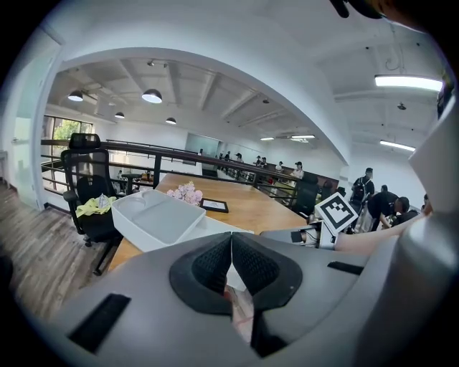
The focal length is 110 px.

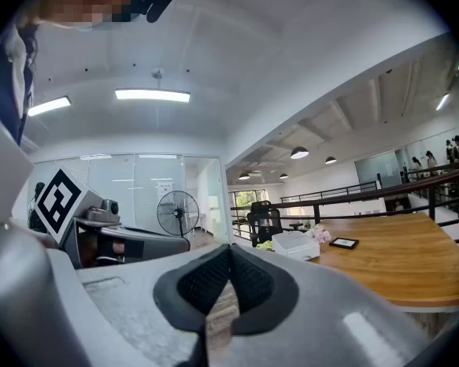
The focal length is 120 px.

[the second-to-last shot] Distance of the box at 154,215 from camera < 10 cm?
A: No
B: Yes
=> A
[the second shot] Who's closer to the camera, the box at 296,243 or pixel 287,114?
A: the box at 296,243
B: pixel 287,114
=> A
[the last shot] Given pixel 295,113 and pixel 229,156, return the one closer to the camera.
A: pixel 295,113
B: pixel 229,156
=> A
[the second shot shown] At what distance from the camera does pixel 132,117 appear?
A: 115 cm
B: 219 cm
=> B
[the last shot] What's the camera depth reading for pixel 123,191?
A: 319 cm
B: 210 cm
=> B
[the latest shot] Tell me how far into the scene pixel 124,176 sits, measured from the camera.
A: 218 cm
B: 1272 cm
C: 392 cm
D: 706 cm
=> A
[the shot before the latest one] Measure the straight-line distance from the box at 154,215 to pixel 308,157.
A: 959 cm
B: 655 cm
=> B
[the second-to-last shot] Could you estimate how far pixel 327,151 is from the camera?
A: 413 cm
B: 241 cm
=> A
